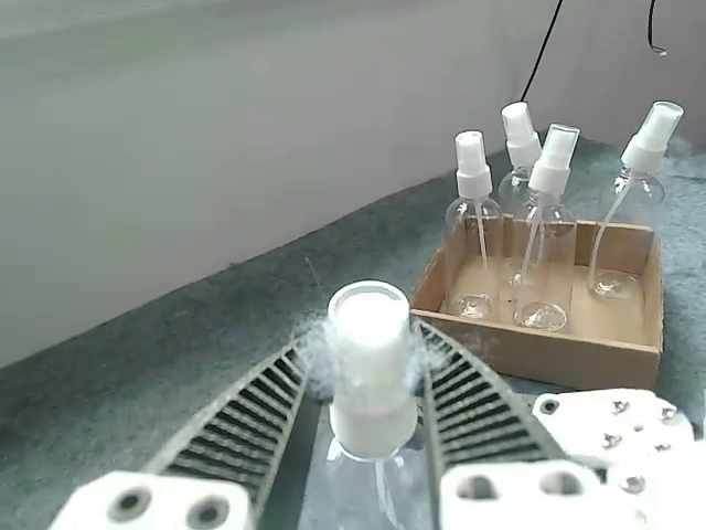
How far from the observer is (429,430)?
0.10 metres

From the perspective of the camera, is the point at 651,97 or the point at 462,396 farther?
the point at 651,97

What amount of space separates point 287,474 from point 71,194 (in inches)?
15.39

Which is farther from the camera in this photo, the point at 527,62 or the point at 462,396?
the point at 527,62

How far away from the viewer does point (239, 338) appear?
41.4 centimetres

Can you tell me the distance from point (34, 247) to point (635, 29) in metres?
0.85

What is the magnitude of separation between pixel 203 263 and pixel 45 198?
5.81 inches

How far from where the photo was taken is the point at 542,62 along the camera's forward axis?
66.7cm

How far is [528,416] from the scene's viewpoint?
9.4 centimetres

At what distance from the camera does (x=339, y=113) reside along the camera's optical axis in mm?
524

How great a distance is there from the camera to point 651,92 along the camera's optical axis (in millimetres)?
852

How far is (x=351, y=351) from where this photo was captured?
0.365ft

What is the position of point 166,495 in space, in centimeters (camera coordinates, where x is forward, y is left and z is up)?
(7.5, 2.8, -3.4)

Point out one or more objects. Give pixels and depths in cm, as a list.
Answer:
- box (553,348): 30.7 cm

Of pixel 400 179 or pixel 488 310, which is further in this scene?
pixel 400 179

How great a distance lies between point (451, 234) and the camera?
13.93 inches

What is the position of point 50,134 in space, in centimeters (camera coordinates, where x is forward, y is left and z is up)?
(38.2, 23.1, 10.1)

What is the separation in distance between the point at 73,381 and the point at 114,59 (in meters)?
0.26
